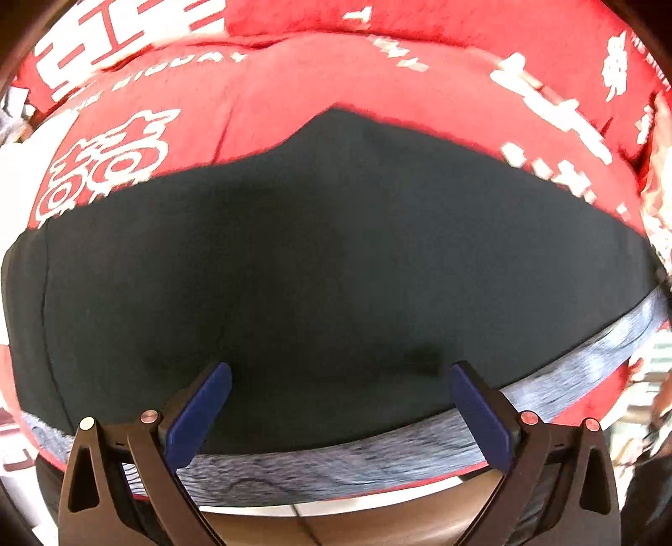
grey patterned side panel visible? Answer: Yes
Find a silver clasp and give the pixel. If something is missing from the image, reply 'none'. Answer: none
